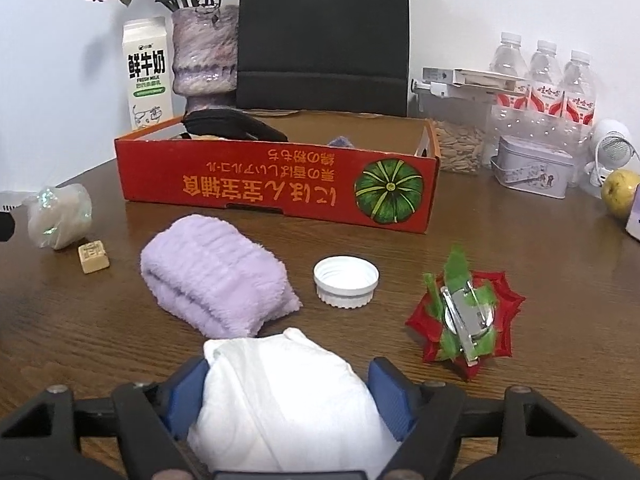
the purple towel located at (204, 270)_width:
0.059 metres.
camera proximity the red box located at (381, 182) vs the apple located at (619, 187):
The red box.
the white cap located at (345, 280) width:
0.038 metres.
